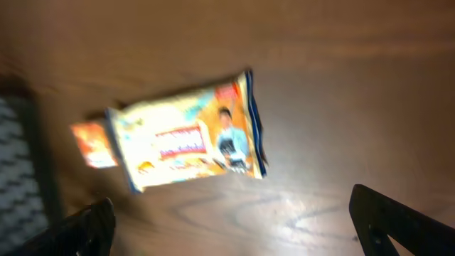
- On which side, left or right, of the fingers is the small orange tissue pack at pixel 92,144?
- I'd say left.
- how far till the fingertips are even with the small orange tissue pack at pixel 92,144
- About 9.6 in.
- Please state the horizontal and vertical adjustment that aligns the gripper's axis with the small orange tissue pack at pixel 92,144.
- Move the gripper 8.3 in to the left and 4.1 in down.
